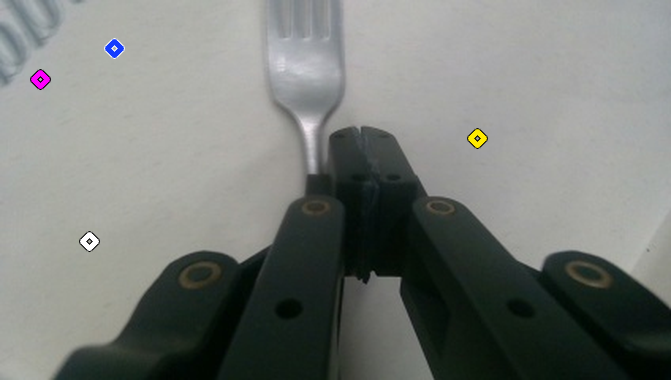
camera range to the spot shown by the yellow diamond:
119mm.
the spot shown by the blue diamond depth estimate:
96mm.
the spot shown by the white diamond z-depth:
96mm.
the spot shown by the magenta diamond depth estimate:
93mm.
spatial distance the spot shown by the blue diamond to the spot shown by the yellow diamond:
116mm.
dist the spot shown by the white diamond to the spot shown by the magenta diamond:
46mm.
